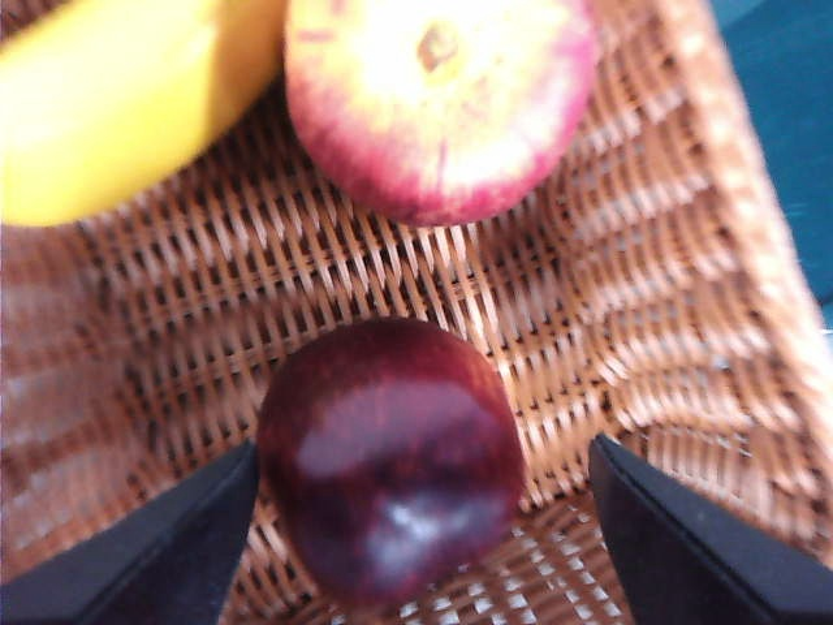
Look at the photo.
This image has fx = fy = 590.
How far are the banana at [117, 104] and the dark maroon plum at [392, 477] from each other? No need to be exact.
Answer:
About 10 centimetres.
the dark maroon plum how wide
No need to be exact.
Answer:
About 6 centimetres.
